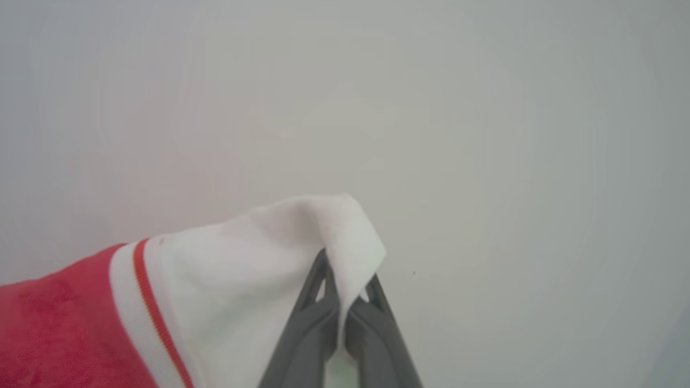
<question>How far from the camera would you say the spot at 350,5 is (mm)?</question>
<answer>276</answer>
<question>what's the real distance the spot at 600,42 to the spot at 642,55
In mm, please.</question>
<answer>36</answer>
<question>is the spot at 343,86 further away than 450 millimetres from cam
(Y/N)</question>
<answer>N.</answer>
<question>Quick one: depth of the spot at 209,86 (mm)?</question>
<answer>289</answer>
